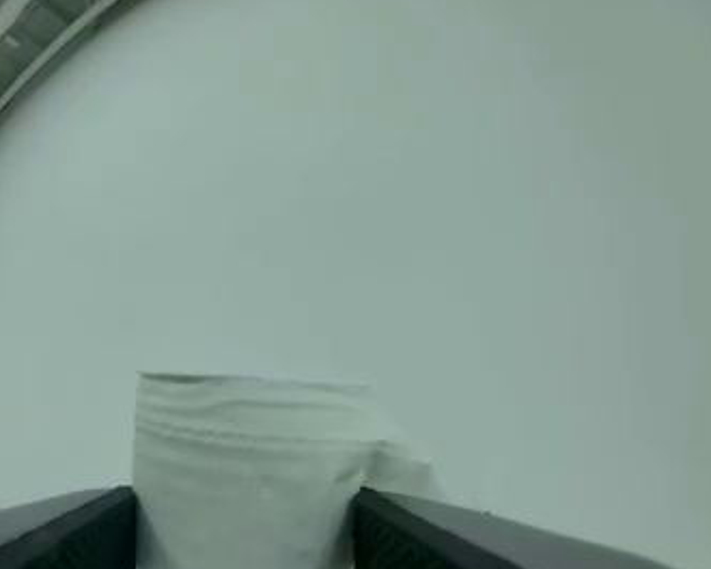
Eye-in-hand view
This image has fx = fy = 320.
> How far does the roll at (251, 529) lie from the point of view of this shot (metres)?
0.062
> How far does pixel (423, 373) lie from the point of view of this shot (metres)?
0.282
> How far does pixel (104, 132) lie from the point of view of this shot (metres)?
0.546
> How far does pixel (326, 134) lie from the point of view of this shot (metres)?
0.389
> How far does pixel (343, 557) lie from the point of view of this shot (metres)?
0.076
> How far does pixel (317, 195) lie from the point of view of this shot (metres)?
0.361
